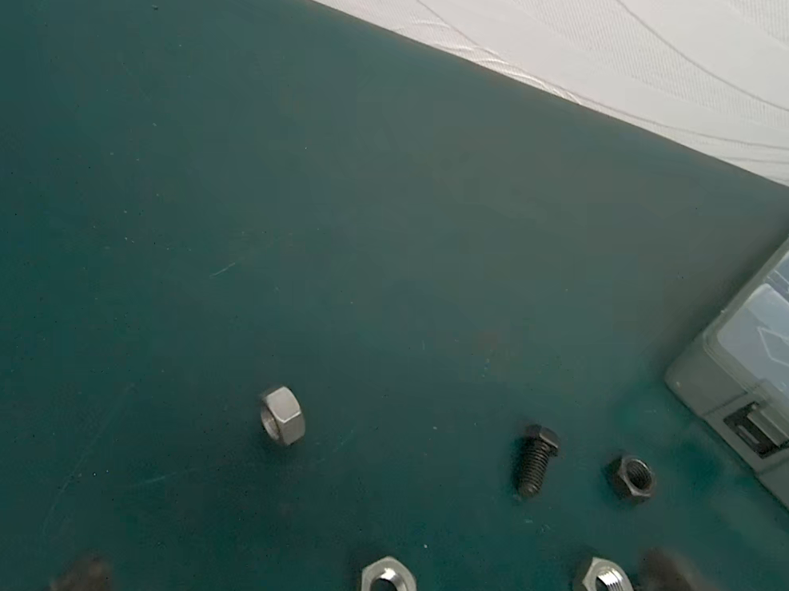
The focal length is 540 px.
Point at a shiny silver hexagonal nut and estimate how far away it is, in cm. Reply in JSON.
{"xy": [283, 420], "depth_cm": 23.9}
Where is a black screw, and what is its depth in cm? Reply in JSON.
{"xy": [539, 446], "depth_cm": 27.4}
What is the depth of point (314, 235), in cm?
33.5
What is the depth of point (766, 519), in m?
0.30
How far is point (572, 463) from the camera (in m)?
0.29
